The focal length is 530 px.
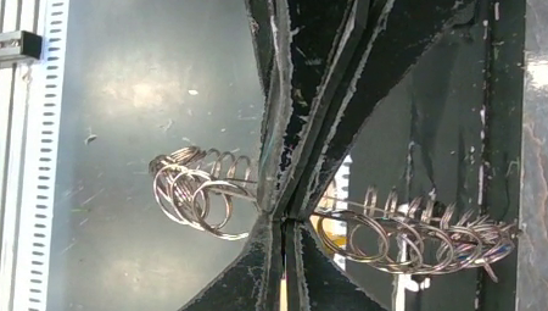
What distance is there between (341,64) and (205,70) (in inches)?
18.19

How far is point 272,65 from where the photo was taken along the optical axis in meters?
0.129

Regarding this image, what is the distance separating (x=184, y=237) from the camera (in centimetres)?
53.9

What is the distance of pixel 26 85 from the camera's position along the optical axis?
0.645 metres

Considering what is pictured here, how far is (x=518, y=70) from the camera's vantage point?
425 millimetres

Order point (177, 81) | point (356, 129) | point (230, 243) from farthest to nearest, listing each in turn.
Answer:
point (177, 81)
point (230, 243)
point (356, 129)

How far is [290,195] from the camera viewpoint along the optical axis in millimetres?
122

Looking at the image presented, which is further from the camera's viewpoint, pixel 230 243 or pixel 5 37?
pixel 5 37

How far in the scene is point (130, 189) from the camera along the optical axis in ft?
1.872

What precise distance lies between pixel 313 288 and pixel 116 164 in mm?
523

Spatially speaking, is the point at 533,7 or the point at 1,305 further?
the point at 1,305

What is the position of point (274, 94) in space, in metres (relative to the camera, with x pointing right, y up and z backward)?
(0.000, 0.014, -0.126)

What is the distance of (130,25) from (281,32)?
21.12 inches

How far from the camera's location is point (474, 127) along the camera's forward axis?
0.430 meters

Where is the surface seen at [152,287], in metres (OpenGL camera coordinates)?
(-0.126, -0.137, -0.550)

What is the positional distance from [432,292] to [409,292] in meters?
0.019

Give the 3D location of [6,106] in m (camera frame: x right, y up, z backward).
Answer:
(-0.330, 0.060, -0.657)

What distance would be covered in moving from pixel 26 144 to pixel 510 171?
21.16 inches

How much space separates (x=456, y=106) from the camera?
437 mm

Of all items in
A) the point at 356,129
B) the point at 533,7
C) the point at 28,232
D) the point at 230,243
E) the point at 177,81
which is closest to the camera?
the point at 356,129

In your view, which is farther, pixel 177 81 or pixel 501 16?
pixel 177 81

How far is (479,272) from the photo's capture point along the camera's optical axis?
0.421 metres

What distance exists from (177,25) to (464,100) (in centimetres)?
30.6
